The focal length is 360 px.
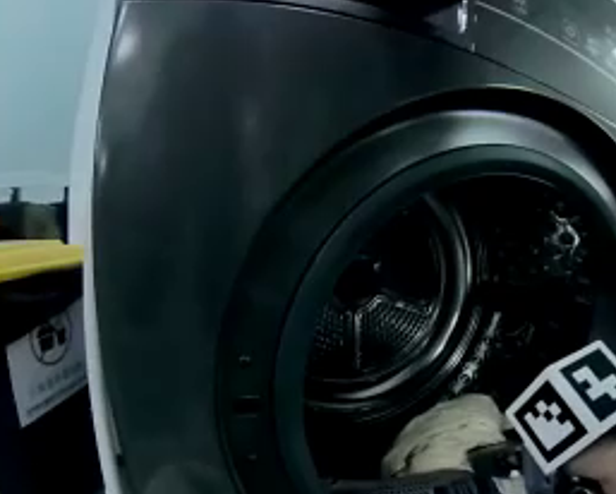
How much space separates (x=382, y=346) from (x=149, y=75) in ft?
2.135

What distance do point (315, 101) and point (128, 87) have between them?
0.099 metres

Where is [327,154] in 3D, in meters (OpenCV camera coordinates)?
(0.010, -0.052, 0.213)

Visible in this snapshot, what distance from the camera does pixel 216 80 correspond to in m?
0.201

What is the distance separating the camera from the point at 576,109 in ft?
0.750

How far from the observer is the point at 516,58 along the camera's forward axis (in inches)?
8.61

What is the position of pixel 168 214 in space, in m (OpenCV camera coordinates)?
(-0.074, -0.019, 0.203)

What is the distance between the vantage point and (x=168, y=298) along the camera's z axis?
0.675ft

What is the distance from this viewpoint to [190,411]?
211 millimetres

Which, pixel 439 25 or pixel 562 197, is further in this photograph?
pixel 562 197

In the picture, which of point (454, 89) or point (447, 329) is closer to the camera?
point (454, 89)

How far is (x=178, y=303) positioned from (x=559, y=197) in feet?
0.989

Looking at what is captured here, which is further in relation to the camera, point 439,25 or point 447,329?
point 447,329

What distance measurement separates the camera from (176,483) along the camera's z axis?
0.211 metres

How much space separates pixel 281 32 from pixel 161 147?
8.7cm

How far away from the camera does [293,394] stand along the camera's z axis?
0.758 ft

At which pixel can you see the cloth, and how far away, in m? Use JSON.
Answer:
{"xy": [442, 435], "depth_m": 0.351}

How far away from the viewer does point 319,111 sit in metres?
0.207
